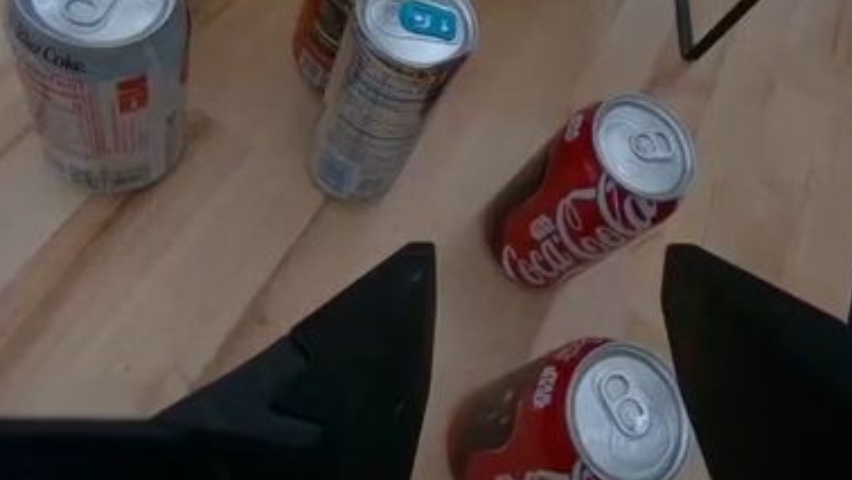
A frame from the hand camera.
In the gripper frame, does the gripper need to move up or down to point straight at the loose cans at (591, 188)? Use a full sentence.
In gripper coordinates, the vertical direction toward the loose cans at (591, 188) is down.
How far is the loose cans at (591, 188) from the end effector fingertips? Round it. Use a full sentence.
The Euclidean distance from the gripper fingertips to the loose cans at (591, 188) is 9 inches.
